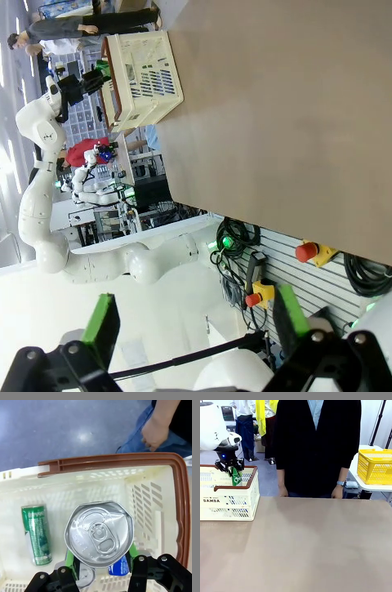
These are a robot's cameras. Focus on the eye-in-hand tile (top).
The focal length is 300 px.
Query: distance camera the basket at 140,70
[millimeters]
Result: About 802 millimeters.
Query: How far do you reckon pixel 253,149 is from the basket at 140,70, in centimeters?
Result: Estimated: 44.5 centimeters.
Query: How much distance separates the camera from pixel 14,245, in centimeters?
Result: Somewhere near 349.9 centimeters.
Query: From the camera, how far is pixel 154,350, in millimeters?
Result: Its depth is about 2113 millimeters.
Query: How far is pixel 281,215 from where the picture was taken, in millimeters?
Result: Roughly 550 millimeters from the viewpoint.
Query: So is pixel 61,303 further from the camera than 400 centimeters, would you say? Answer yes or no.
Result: No
